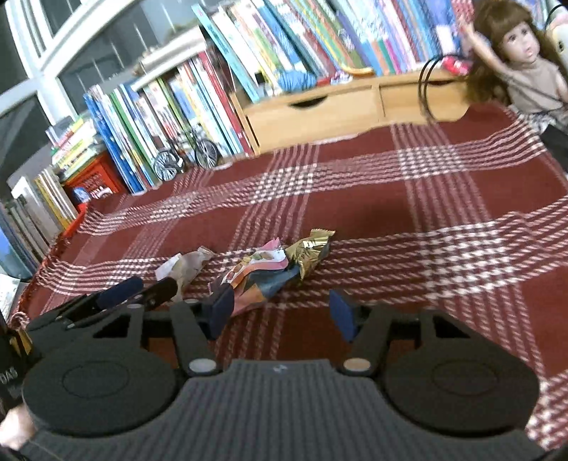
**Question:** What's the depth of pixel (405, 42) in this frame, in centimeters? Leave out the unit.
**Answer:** 33.4

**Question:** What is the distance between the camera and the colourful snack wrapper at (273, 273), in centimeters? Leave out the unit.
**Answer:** 21.5

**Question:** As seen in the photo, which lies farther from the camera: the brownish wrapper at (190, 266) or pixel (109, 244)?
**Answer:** pixel (109, 244)

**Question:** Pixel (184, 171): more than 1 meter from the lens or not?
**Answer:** no

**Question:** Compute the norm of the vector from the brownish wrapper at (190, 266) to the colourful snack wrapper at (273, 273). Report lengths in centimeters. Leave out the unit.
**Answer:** 11.3

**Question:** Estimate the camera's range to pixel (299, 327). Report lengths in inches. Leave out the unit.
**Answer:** 7.8

